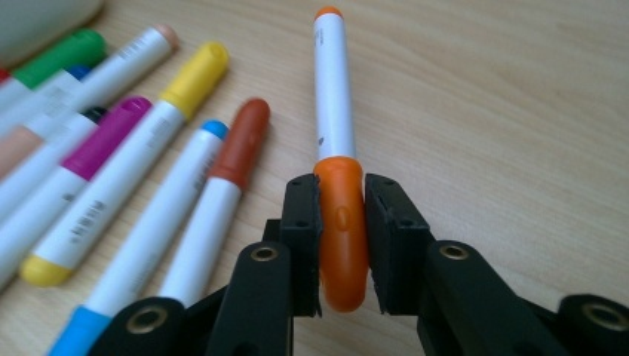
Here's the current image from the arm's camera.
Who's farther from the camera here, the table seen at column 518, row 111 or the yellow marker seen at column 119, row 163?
table
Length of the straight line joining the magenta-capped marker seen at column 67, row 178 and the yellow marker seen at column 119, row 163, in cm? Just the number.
2.1
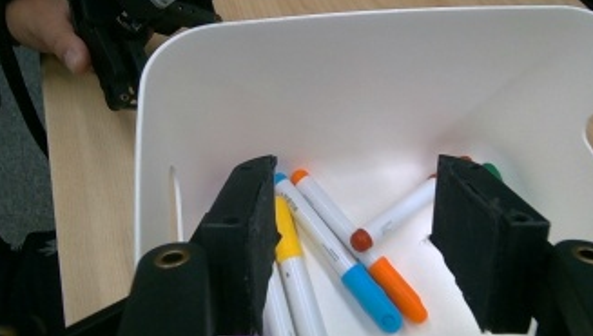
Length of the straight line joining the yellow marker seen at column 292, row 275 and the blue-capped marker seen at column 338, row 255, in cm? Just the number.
3.2
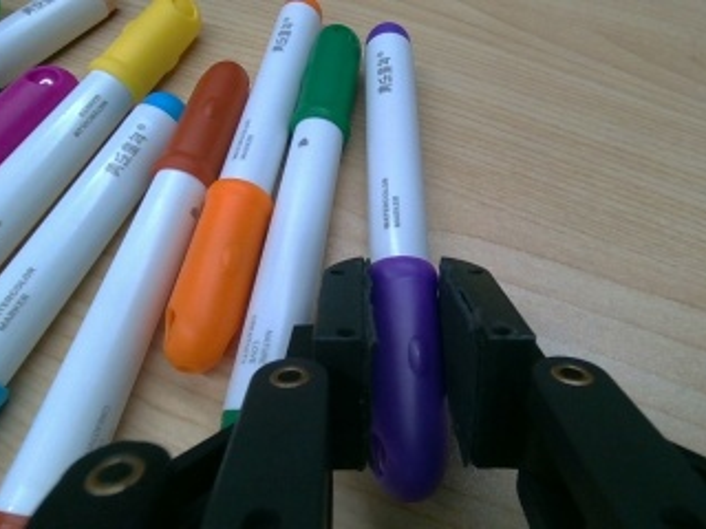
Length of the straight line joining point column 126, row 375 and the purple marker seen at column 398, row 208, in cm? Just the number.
6.9
